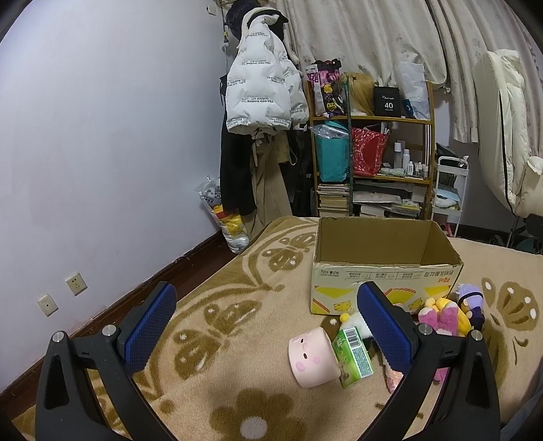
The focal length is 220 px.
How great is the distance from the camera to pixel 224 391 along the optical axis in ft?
0.699

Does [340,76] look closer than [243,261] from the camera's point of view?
No

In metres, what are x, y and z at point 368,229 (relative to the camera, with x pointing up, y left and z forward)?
(-0.016, -0.185, 0.379)

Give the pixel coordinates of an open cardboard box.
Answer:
(385, 288)

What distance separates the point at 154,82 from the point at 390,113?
1224 mm

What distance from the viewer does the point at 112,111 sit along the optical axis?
68.5 cm

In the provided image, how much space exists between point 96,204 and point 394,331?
1054 millimetres

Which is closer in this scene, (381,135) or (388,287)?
(388,287)

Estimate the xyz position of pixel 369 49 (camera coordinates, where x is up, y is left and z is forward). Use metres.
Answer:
(1.008, -0.587, 0.870)

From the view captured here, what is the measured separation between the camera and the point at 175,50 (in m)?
0.851

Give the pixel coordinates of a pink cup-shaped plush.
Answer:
[314, 358]

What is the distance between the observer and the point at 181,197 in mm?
1119

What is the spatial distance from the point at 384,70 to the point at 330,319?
124.2 cm

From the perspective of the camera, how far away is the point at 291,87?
88.7 centimetres

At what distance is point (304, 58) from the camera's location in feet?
3.438

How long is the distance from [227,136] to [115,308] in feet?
3.546

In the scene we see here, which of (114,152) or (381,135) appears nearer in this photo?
(114,152)

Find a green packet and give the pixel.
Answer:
(352,356)

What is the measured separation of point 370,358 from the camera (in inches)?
9.46

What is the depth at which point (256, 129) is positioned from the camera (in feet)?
3.020

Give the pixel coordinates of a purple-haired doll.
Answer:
(472, 302)
